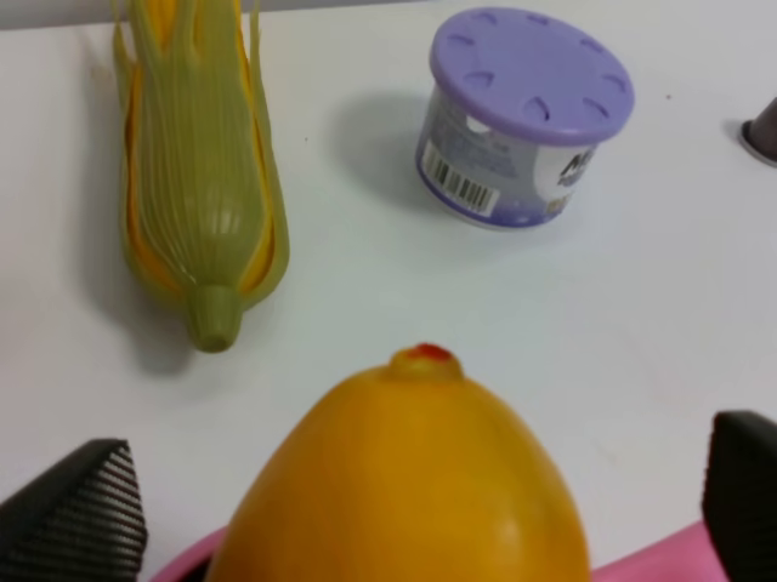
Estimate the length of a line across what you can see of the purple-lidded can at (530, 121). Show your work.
True span ≈ 6.4 cm
Edge pixels: (429, 107), (615, 134)
Span in pixels = sqrt((615 - 429)^2 + (134 - 107)^2) = 188 px
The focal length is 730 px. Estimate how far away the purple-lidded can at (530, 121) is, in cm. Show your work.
Distance = focal length * true span / span in pixels = 730 * 6.4 / 188 = 24.9 cm
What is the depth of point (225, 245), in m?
0.190
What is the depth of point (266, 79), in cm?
29.5
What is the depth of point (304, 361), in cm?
21.1
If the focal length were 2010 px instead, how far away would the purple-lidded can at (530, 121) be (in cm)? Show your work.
Distance = focal length * true span / span in pixels = 2010 * 6.4 / 188 = 68.4 cm
